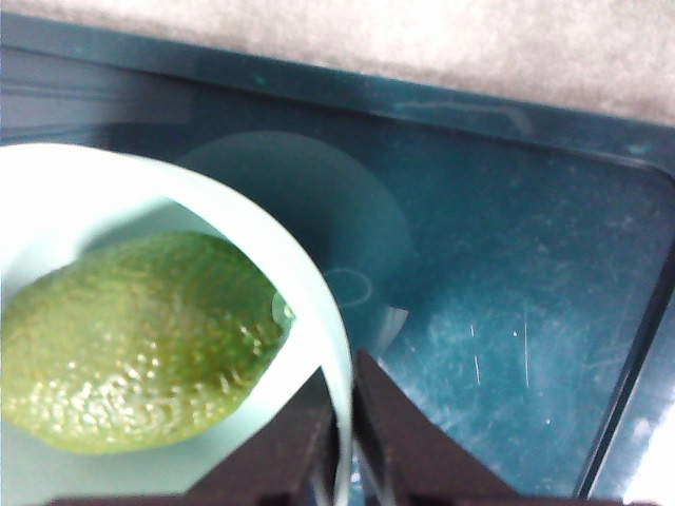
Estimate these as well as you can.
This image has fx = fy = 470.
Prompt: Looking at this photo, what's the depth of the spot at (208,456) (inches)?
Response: 5.6 in

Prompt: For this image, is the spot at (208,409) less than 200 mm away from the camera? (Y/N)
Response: Y

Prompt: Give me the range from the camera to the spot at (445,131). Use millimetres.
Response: 124 mm

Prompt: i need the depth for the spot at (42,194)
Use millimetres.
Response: 118 mm

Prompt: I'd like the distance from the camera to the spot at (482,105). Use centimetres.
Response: 11.9 cm

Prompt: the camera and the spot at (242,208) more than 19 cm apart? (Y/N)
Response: N

